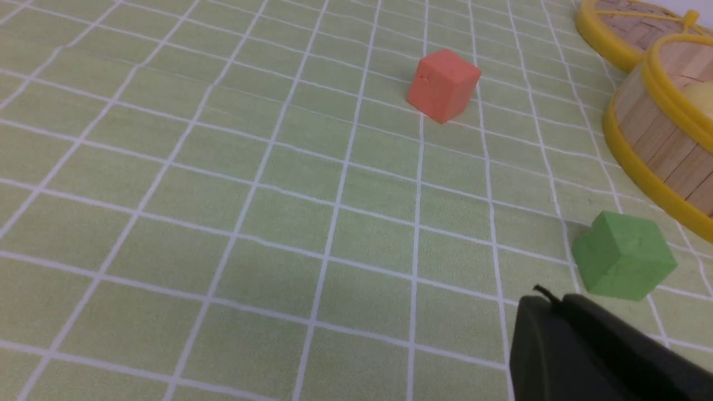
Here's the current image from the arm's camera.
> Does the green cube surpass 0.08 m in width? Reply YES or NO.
NO.
